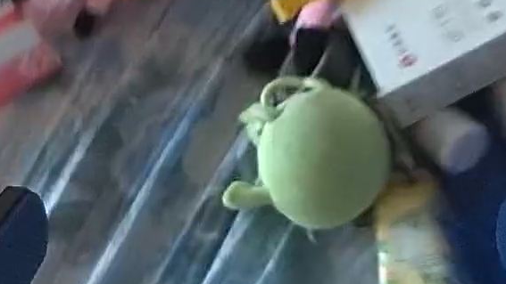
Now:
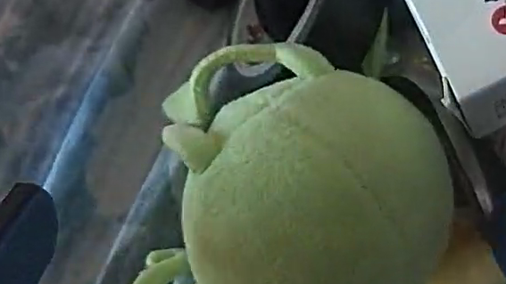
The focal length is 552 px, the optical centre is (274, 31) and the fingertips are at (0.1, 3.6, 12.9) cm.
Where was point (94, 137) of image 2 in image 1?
[188, 141]
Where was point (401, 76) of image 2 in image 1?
[366, 99]
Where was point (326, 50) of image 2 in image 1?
[329, 80]
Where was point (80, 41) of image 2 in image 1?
[178, 88]
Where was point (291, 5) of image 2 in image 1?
[310, 64]
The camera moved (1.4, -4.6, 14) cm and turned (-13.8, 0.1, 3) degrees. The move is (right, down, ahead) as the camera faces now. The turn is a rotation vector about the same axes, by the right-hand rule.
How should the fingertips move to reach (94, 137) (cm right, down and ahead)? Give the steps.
In image 1: (188, 141)
Lens distortion: noticeable, but triangulation still works here
With the camera's turn undone = (188, 141) rotated by (13.8, -0.1, -3) degrees = (191, 11)
Shift in y = 11 - 137 = -126 px
Pixels from centre = 11 - 31 = -20 px
Depth = (focal length · move down - pixels from centre · move ahead) / shift = (552 · (-4.6) - (-20) · 14) / (-126) = (-2539.2 - (-280)) / (-126) = -2259.2 / (-126) = 17.9 cm
Right of the camera ≈ -6.2 cm
Down from the camera ≈ 3.6 cm
From the fingertips = (right, down, depth) - fingertips = (-6.2, 3.6, 17.9) - (0.1, 3.6, 12.9) = (-6.3, 0.0, 5.0) cm
Is that point where the fingertips would close? no
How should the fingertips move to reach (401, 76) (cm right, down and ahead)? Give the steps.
In image 1: (366, 99)
Lens distortion: small
With the camera's turn undone = (366, 99) rotated by (13.8, -0.1, -3) degrees = (365, -39)
Shift in y = -39 - 76 = -115 px
Pixels from centre = -39 - 31 = -70 px
Depth = (focal length · move down - pixels from centre · move ahead) / shift = (552 · (-4.6) - (-70) · 14) / (-115) = (-2539.2 - (-980)) / (-115) = -1559.2 / (-115) = 13.6 cm
Right of the camera = (x - centre x) · depth / focal length = (401 - 274) · 13.6 / 552 = 3.1 cm
Down from the camera = (y - centre y) · depth / focal length = (76 - 31) · 13.6 / 552 = 1.1 cm
From the fingertips = (right, down, depth) - fingertips = (3.1, 1.1, 13.6) - (0.1, 3.6, 12.9) = (3.0, -2.5, 0.7) cm
Is that point where the fingertips would close? no
